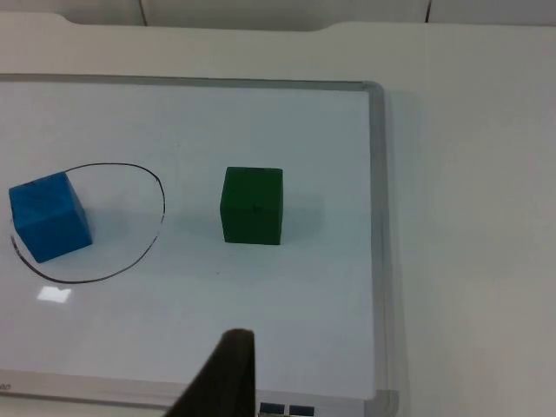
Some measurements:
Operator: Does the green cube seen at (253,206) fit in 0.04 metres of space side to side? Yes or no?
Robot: no
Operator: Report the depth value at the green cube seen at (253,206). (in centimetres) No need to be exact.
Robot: 42 centimetres
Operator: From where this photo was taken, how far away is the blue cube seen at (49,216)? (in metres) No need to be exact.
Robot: 0.43 metres
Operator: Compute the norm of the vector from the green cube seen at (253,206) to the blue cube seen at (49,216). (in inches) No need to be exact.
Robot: 6 inches
